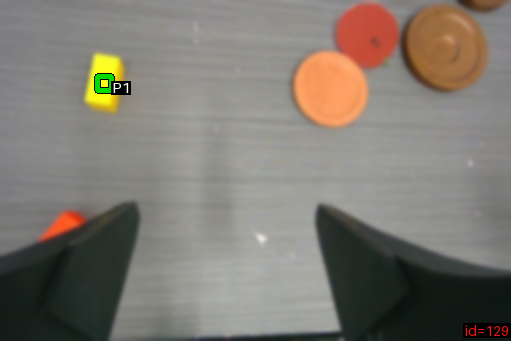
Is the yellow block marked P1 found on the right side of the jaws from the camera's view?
No
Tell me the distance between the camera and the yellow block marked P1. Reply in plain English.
Roughly 30.0 centimeters.
